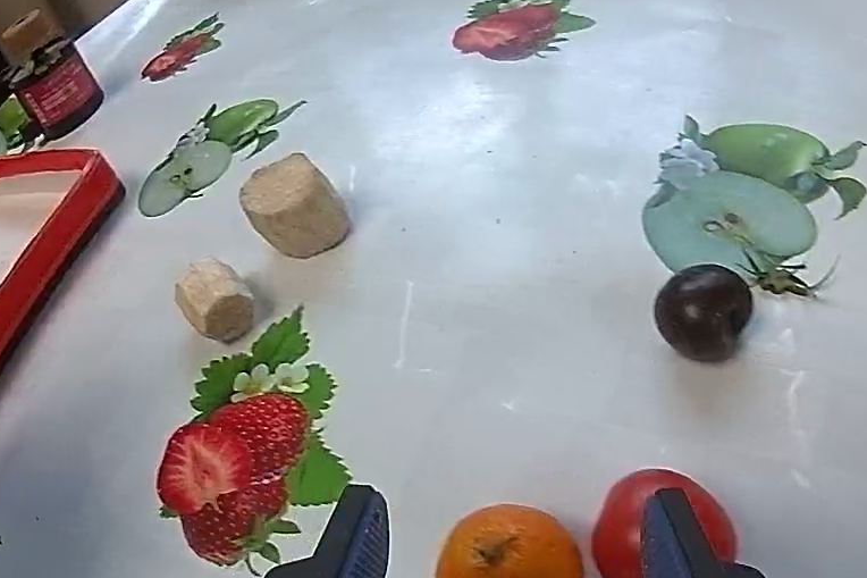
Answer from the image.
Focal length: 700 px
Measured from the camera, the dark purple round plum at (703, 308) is 19 cm away.
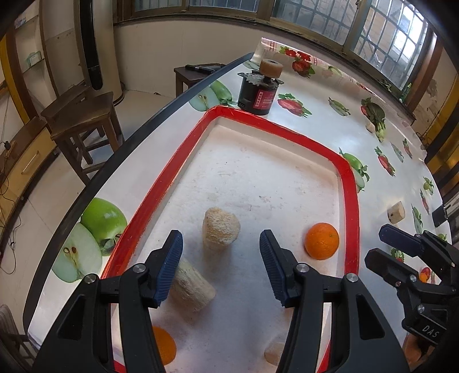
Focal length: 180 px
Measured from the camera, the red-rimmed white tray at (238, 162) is 20 cm away.
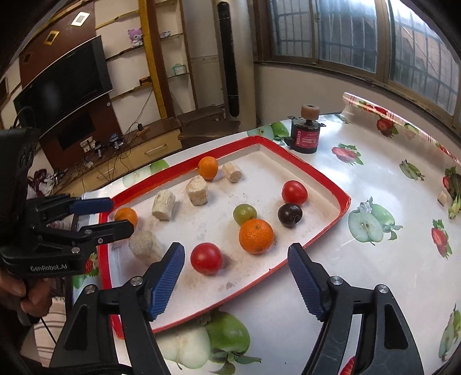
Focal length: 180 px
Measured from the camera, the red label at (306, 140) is 30 cm away.
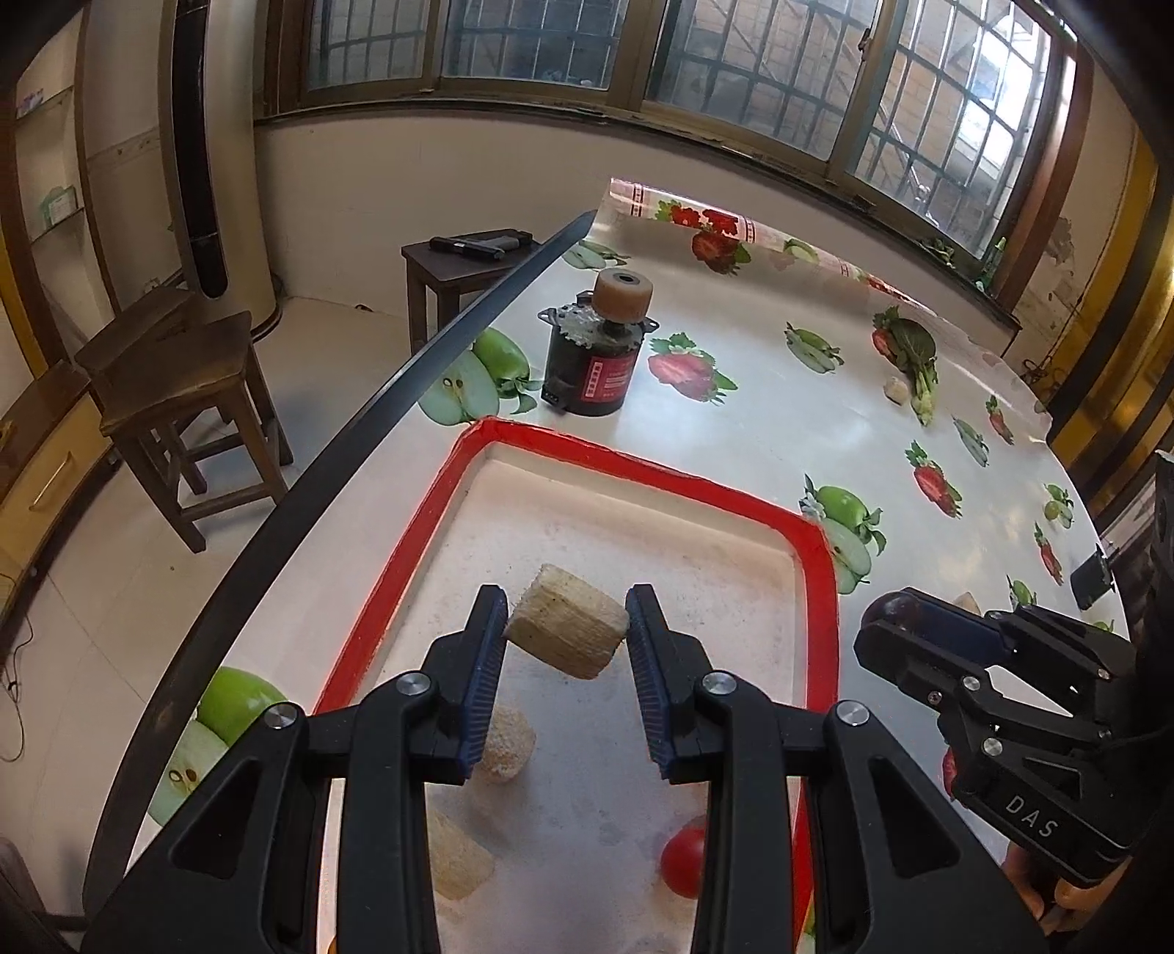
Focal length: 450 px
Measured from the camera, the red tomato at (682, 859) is 12 cm away.
